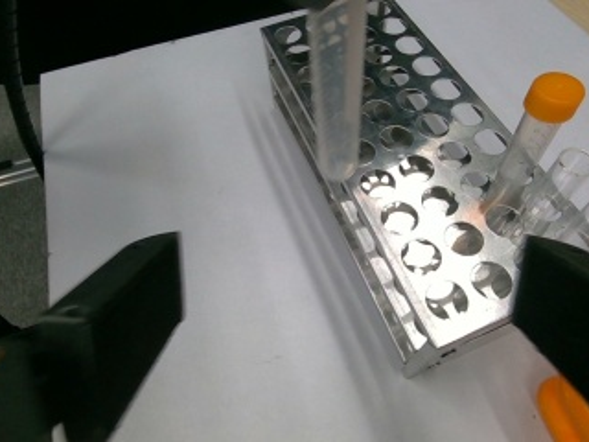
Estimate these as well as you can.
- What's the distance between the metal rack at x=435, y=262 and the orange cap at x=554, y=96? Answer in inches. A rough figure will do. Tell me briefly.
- They're about 3 in apart.
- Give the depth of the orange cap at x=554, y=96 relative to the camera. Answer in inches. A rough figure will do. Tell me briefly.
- 7 in from the camera.
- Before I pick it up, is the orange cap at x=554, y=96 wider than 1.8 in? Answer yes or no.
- no
